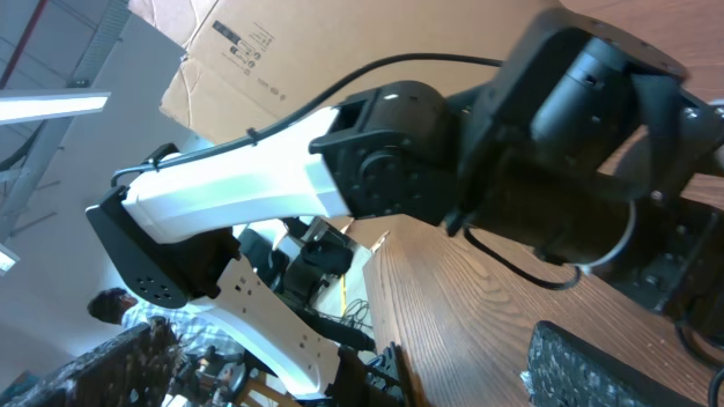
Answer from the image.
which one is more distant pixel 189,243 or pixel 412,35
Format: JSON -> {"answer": "pixel 412,35"}
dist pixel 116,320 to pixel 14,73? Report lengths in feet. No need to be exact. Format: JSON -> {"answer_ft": 7}
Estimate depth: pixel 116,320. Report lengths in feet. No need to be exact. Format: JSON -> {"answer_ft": 7}
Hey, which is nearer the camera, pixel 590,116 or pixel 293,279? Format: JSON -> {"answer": "pixel 590,116"}
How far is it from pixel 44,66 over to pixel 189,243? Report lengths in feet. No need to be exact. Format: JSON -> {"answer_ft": 12}
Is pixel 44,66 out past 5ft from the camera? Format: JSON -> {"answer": true}
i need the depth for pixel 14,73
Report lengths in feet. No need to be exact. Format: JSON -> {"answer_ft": 9}
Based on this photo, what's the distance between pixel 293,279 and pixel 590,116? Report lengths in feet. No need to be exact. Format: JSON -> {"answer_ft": 12}
